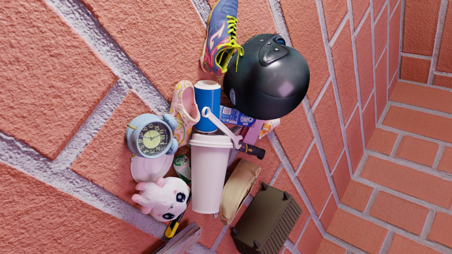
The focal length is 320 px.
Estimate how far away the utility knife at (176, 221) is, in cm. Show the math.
Edges: (191, 190), (166, 237)
True size parallel to the image plane ≈ 17.7 cm
Size in pixels = √((191 - 166)² + (237 - 190)²) = 53 px
Distance from the camera = focal length · true size / size in pixels = 320 · 17.7 / 53 = 106.9 cm
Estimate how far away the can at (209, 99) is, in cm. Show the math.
Edges: (207, 80), (207, 133)
True size parallel to the image plane ≈ 16.1 cm
Size in pixels = 133 - 80 = 53 px
Distance from the camera = focal length · true size / size in pixels = 320 · 16.1 / 53 = 97.2 cm
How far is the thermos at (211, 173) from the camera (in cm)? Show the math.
Edges: (211, 135), (205, 214)
True size parallel to the image plane ≈ 23.3 cm
Size in pixels = √((211 - 205)² + (214 - 135)²) = 79 px
Distance from the camera = focal length · true size / size in pixels = 320 · 23.3 / 79 = 94.4 cm
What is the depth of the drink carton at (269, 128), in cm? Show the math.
Edges: (258, 137), (280, 120)
True size parallel to the image plane ≈ 11.6 cm
Size in pixels = √((280 - 258)² + (137 - 120)²) = 28 px
Distance from the camera = focal length · true size / size in pixels = 320 · 11.6 / 28 = 132.6 cm
